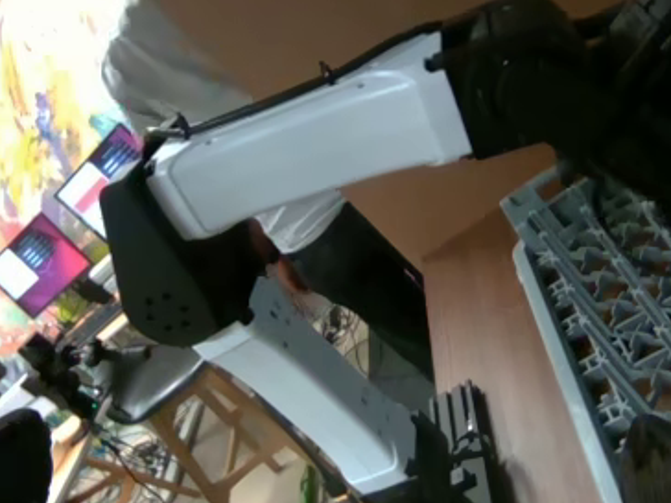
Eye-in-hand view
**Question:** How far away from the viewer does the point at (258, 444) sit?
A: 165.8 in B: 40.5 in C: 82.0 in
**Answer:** C: 82.0 in

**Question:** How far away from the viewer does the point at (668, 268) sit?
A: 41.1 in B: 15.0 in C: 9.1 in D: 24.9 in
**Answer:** D: 24.9 in

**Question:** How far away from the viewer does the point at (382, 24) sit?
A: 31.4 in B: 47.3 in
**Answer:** A: 31.4 in

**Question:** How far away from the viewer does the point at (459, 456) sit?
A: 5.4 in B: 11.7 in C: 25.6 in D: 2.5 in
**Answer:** C: 25.6 in

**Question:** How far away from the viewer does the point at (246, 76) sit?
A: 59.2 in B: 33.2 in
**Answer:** B: 33.2 in

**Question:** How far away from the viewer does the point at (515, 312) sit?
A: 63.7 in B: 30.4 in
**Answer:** B: 30.4 in

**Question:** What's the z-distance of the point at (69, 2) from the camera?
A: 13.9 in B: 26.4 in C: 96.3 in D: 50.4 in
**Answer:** C: 96.3 in

